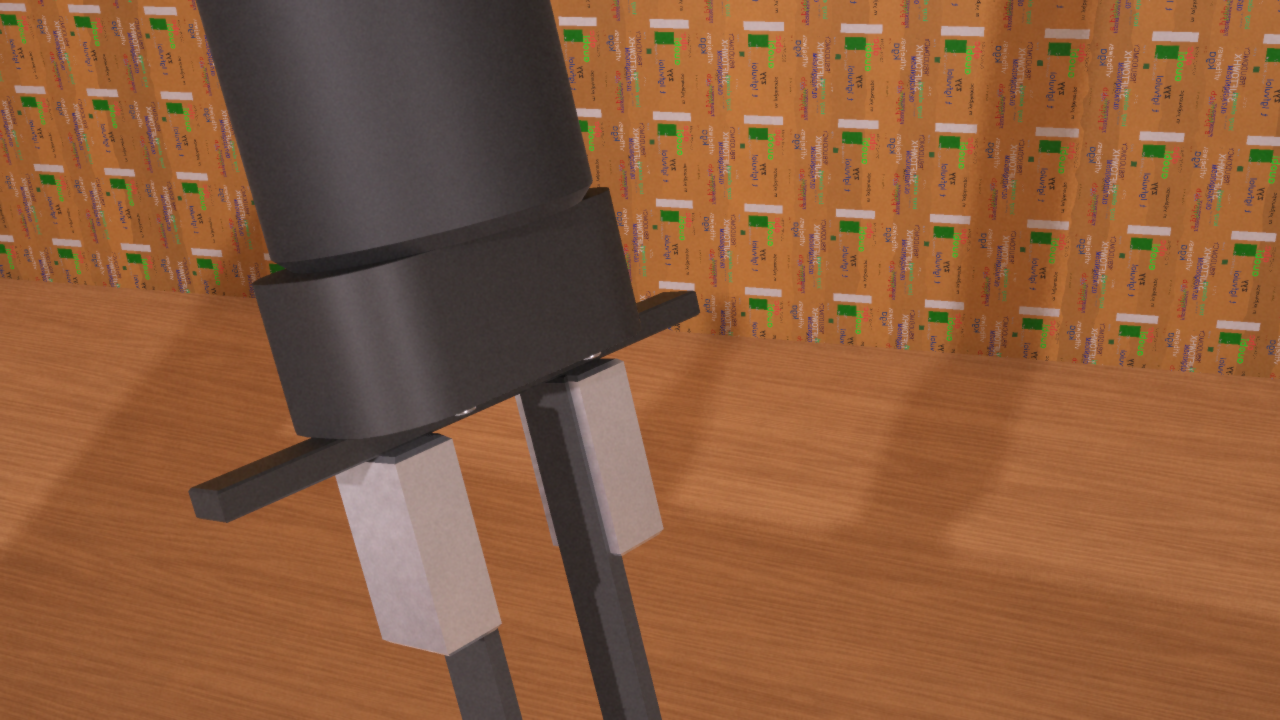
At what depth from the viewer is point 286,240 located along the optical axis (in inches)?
10.30

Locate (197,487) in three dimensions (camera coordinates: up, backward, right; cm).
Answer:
(-2.3, -25.1, -7.8)

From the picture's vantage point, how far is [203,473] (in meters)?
2.314

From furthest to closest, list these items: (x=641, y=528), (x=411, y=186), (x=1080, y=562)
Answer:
(x=1080, y=562)
(x=641, y=528)
(x=411, y=186)

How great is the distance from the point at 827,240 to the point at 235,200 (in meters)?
1.188

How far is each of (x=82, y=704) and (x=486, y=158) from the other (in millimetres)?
1772

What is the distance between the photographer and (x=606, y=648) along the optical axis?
316 mm

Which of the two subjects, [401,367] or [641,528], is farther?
[641,528]

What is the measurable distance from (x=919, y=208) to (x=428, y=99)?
90.92 inches

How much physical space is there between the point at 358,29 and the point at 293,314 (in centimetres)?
5.3

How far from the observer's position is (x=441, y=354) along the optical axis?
25.7 centimetres

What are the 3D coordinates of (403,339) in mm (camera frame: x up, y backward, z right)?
(4, -253, -42)

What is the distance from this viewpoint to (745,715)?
1.749 m

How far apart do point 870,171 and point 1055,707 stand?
3.483ft

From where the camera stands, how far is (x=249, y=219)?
284.8cm

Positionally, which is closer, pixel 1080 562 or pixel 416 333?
pixel 416 333

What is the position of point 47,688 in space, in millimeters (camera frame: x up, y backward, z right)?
(-428, -1846, -773)

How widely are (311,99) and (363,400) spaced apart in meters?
0.054

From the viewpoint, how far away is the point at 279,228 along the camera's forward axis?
0.262 meters

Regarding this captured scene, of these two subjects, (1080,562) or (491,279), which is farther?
(1080,562)

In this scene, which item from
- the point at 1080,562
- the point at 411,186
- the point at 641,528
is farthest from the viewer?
the point at 1080,562

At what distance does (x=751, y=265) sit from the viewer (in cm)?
261.6

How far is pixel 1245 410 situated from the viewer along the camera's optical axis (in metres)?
2.368
